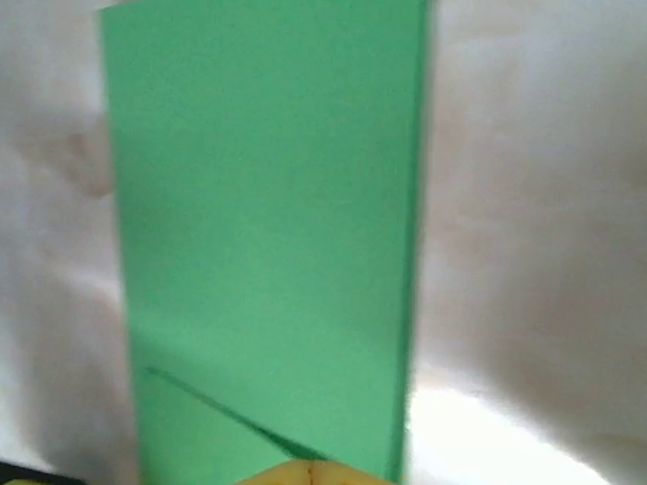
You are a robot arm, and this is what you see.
Depth to point <3, 18>, please.
Answer: roughly 205 millimetres
Quick one: how much further out is point <130, 361> than point <443, 265>?
Answer: roughly 69 millimetres
How far is it from point <307, 85> over to point <130, 361>?
Answer: roughly 107 millimetres
